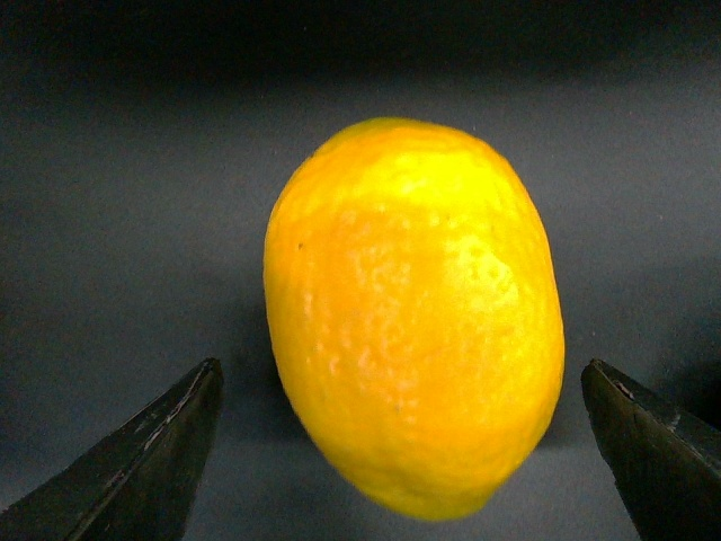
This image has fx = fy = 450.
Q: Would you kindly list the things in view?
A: A glossy yellow fruit-like object, two black gripper fingers and a dark surface are in view.
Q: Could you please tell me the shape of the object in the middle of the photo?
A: Oval, like an egg
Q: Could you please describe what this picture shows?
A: A shiny yellow-orange, lemon-like object sits on a dark surface, with black gripper fingers at the lower left and right edges.
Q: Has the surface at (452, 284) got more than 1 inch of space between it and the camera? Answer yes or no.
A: yes
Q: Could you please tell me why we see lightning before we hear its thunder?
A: Light travels much faster through air than sound does.
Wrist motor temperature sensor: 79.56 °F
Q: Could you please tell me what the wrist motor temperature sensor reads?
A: 79.56 °F
